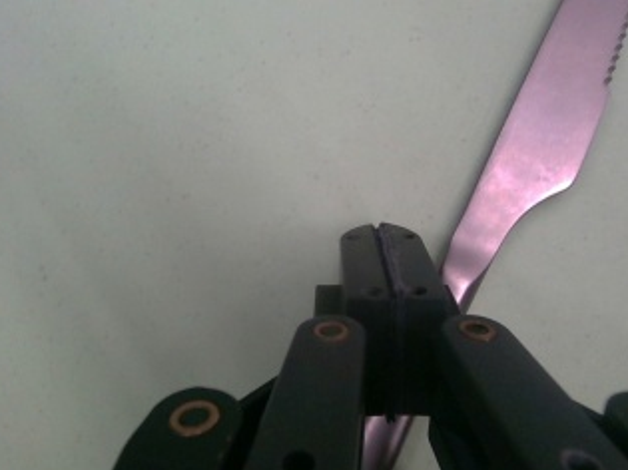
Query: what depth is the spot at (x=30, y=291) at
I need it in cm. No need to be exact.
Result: around 12 cm
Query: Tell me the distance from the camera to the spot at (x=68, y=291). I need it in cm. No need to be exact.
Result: around 12 cm
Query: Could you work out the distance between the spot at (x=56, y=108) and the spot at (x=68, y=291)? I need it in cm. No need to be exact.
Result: around 5 cm
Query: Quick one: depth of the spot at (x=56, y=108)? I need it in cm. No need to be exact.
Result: around 13 cm
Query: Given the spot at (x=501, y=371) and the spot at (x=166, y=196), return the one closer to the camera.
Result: the spot at (x=501, y=371)
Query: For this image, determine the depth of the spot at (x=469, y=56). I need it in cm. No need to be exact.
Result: around 11 cm
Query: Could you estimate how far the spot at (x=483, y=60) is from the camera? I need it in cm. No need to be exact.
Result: around 11 cm
